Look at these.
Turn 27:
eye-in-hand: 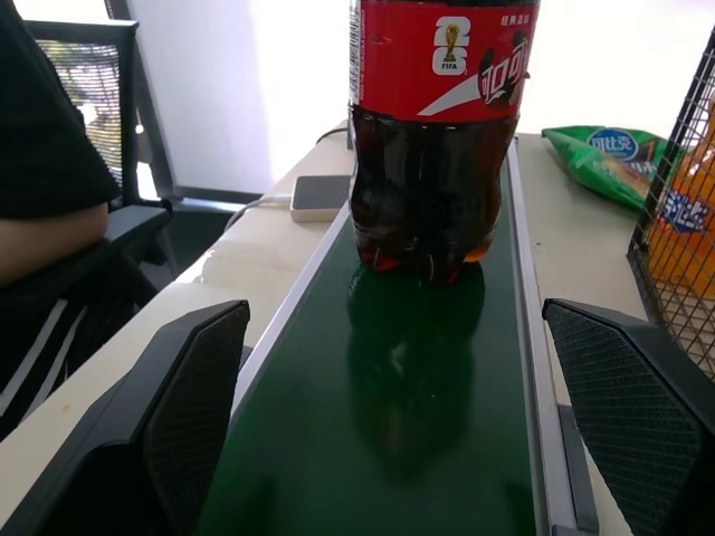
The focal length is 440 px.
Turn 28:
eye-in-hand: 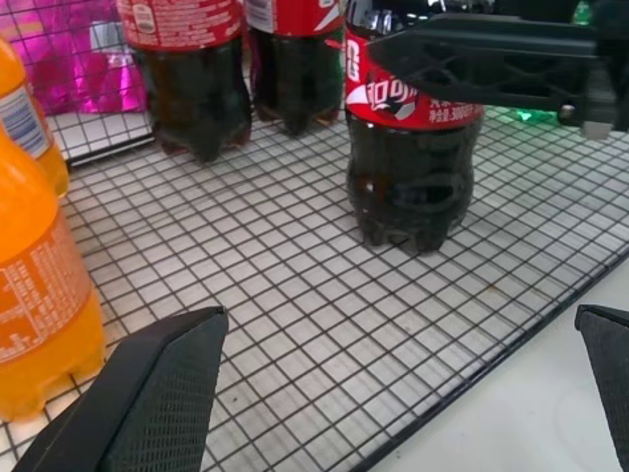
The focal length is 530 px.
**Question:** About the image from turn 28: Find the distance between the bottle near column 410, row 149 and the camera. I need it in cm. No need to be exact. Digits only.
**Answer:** 22

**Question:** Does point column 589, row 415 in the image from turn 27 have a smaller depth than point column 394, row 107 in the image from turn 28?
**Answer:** Yes

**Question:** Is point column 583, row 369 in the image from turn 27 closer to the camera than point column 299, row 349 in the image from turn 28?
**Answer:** Yes

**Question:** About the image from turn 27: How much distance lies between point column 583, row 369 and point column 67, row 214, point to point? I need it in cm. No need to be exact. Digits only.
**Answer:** 62

